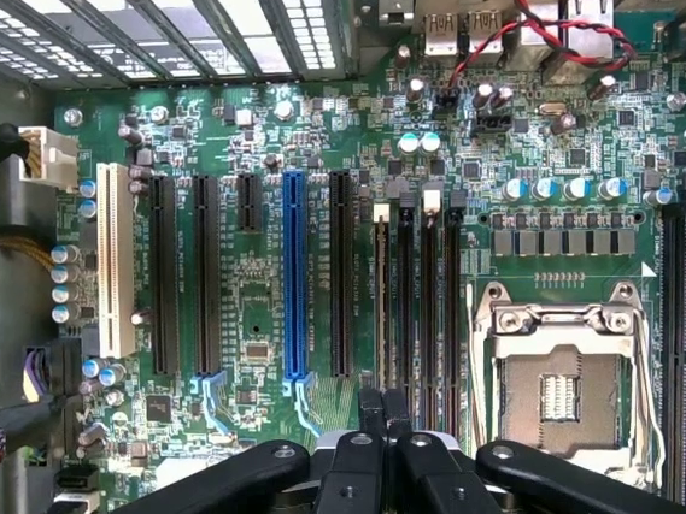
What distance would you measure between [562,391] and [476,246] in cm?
7.4

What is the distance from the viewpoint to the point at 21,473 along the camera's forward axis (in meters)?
0.21

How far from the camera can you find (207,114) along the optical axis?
0.716ft

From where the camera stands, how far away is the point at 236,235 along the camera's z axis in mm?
217

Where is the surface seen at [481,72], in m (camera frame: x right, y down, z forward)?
(0.061, -0.081, 0.209)

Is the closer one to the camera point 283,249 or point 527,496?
point 527,496

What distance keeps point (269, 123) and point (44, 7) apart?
0.300 ft

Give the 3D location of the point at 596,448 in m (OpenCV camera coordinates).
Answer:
(0.110, 0.084, 0.203)

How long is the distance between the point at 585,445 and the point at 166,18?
0.24 meters

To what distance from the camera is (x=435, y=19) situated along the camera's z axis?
195 mm

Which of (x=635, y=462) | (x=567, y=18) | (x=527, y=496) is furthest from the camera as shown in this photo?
(x=635, y=462)

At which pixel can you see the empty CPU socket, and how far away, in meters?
[561, 390], 0.204 meters

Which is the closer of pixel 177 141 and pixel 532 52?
pixel 532 52

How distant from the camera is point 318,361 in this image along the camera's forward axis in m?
0.21

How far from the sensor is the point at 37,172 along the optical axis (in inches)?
7.73

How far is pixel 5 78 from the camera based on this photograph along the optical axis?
20.4cm

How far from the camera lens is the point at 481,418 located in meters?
0.20

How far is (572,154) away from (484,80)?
5.0 centimetres
